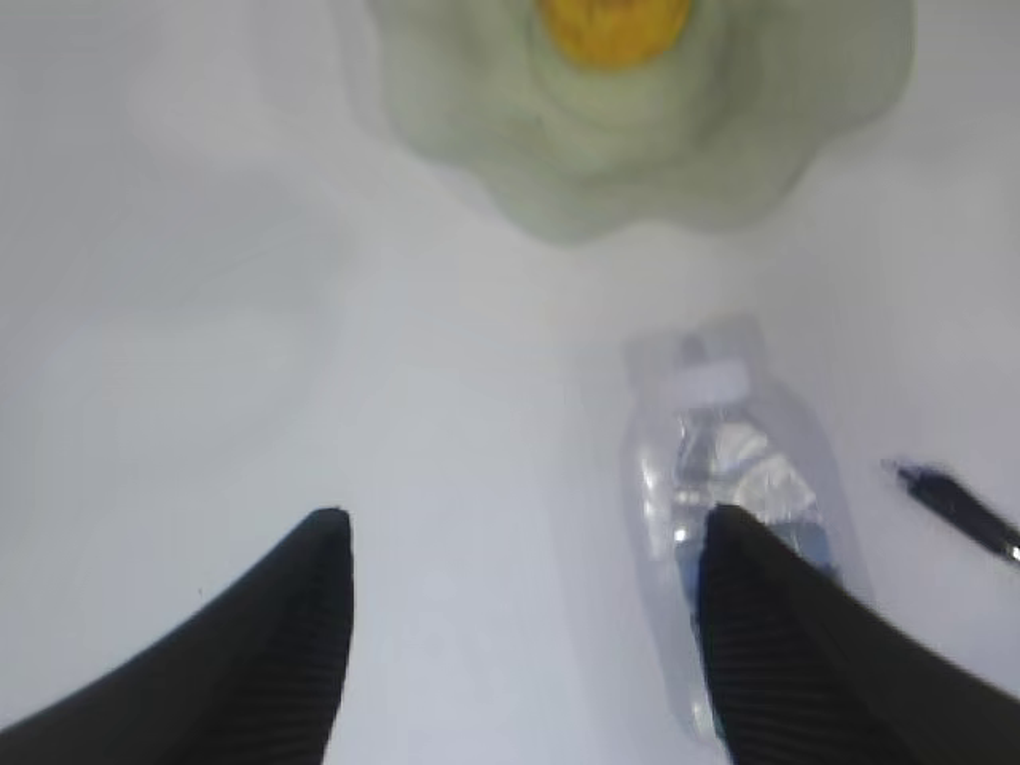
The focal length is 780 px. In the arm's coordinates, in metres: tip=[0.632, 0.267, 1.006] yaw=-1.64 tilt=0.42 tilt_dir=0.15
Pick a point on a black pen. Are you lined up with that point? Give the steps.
Black pen: at (933, 486)
Spot straight below the gripper: (567, 449)
Offset right in the image ≈ 0.150 m
Offset up in the image ≈ -0.013 m
Image right, in the arm's axes = (cos(yaw), sin(yaw)) = (cos(-1.64), sin(-1.64)) = (-0.069, -0.998)
Image up, in the arm's axes = (-sin(yaw), cos(yaw)) = (0.998, -0.069)
Move = offset right · image right + offset up · image up = 0.150 · (-0.069, -0.998) + (-0.013) · (0.998, -0.069) = (-0.023, -0.149) m
Target = tip + move = (0.632, 0.267) + (-0.023, -0.149) = (0.609, 0.118) m
Length of the move = √((-0.023)² + (-0.149)²) = 0.151 m
Lined up (within 0.02 m)? 0.151 ≥ 0.02, so no
